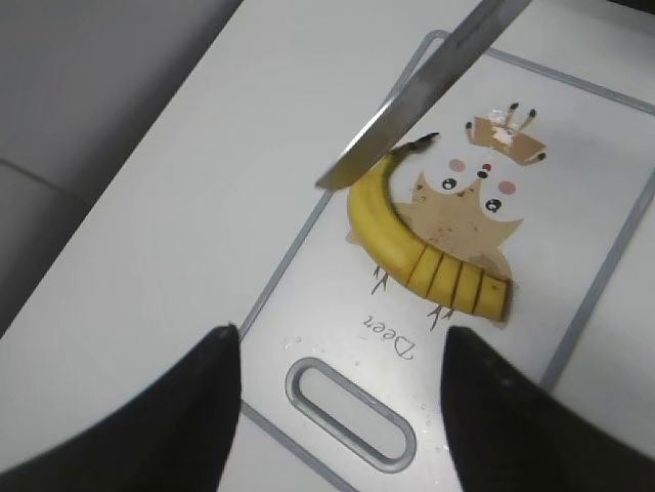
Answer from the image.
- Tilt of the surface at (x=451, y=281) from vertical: 84 deg
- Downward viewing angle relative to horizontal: 69 deg
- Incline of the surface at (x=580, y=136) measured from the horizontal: 2 deg
